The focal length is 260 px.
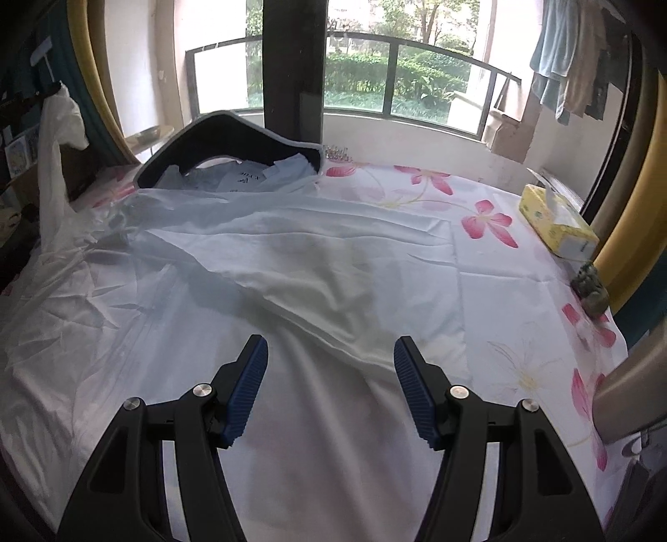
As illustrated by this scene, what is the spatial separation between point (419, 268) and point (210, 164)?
1.206ft

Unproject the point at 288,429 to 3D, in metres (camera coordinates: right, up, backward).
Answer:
(-0.026, -0.088, -0.129)

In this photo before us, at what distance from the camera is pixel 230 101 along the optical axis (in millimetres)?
1484

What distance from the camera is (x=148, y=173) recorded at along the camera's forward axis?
268mm

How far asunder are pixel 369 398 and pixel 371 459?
38 millimetres

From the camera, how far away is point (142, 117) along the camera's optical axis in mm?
1090

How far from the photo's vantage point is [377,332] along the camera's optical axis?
0.166 meters

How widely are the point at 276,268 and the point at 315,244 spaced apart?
0.041 meters

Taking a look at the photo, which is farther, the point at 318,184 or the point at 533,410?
the point at 318,184

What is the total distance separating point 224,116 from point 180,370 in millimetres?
305

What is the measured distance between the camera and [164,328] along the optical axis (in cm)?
16.5

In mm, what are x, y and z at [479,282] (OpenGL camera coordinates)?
(135, -4, -210)

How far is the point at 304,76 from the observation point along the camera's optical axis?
0.331 m

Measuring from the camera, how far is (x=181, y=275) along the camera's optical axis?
199 mm

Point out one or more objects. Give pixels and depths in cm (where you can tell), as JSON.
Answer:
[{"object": "balcony railing", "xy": [434, 75], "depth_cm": 123.7}, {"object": "dark window post", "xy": [294, 63]}, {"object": "large white garment", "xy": [259, 267], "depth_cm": 20.5}, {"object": "yellow tissue box", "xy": [557, 227]}, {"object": "label", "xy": [246, 177], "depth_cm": 30.3}]

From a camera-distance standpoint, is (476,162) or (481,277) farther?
(476,162)

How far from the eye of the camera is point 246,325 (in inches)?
6.83

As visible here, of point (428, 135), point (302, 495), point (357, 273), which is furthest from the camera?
point (428, 135)
